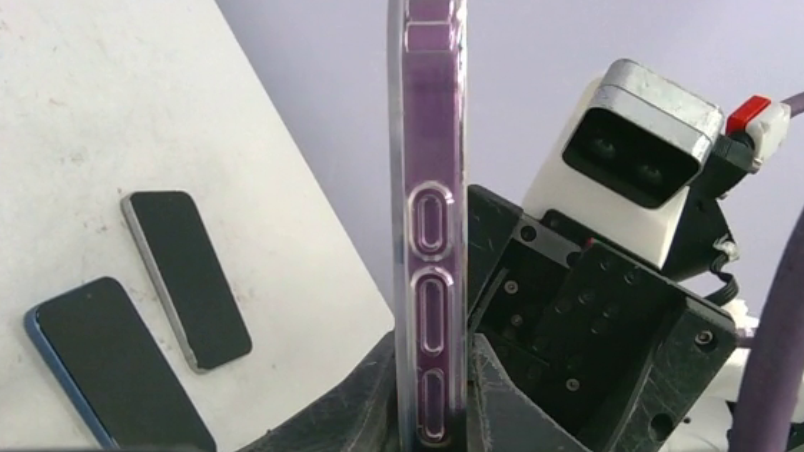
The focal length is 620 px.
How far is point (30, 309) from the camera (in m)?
0.356
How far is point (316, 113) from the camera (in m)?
0.788
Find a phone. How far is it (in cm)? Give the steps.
Position in the image: (89, 333)
Edge pixels: (77, 409), (163, 358)
Span in the image = √((163 − 77)² + (409 − 358)²) = 100 px
True span ≈ 6.6 cm
Depth = focal length × true span ÷ span in the image = 620 × 6.6 ÷ 100 = 40.9 cm
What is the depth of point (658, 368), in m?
0.212
